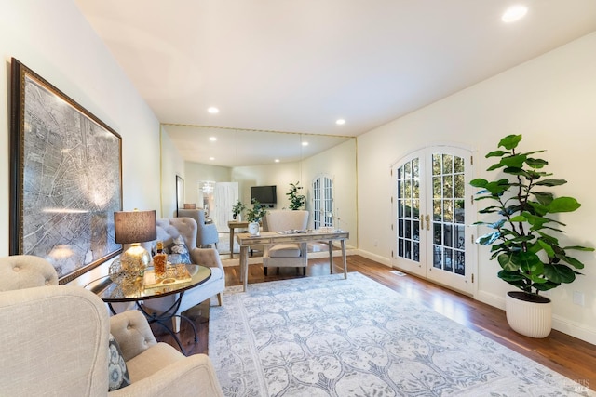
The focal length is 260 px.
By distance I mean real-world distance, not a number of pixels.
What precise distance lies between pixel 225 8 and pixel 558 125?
3128 mm

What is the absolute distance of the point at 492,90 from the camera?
2.97 metres

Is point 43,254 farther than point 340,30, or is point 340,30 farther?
point 340,30

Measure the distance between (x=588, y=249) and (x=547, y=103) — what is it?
4.64 ft

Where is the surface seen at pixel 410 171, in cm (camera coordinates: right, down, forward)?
(186, -45, 425)

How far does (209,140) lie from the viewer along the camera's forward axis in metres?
4.93

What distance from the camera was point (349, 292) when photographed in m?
3.40

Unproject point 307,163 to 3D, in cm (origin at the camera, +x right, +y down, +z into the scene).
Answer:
(21, -77, 556)

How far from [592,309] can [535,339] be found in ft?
1.74

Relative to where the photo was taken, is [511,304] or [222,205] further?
[222,205]

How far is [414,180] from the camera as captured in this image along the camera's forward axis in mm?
4156

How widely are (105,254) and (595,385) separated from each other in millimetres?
3701

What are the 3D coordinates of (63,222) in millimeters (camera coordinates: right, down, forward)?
(-1392, 144, 1520)

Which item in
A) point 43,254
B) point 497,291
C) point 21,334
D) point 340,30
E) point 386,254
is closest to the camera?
point 21,334

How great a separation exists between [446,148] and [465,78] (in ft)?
3.03

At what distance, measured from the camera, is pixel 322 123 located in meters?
4.67

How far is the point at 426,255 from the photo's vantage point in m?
3.95

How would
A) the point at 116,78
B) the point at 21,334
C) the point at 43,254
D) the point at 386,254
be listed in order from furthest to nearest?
the point at 386,254
the point at 116,78
the point at 43,254
the point at 21,334

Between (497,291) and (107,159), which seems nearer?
(107,159)

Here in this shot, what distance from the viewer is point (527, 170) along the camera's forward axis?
2.50 m

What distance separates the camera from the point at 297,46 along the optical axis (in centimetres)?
232

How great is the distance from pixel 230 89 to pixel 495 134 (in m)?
3.21

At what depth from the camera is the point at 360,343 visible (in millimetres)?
2219
